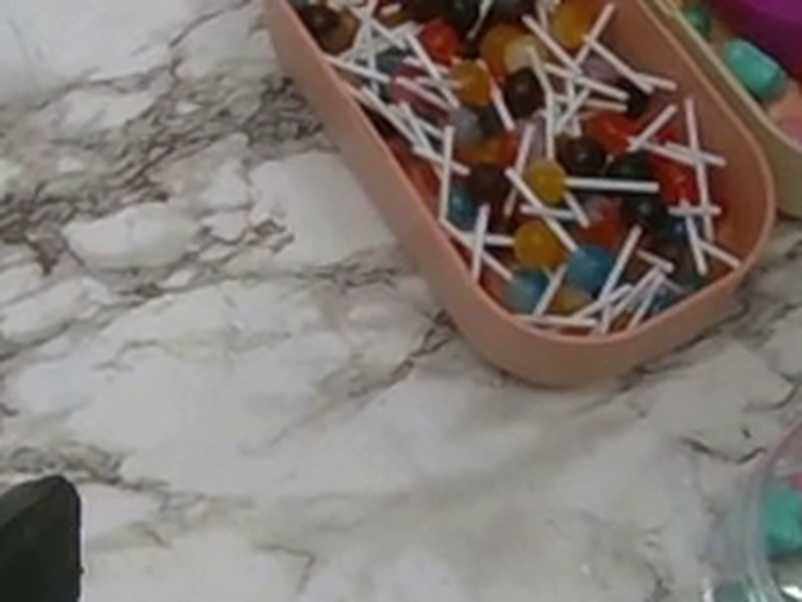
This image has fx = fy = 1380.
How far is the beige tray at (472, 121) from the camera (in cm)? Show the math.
Actual size: about 10.8 cm
Endpoints: (370, 190), (649, 4)
Size in the image = sqrt((649 - 370)^2 + (190 - 4)^2) = 335 px
Distance = focal length * actual size / size in the image = 1380 * 10.8 / 335 = 44.5 cm
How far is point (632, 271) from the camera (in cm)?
42.4
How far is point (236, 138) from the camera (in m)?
0.447
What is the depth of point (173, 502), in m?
0.397
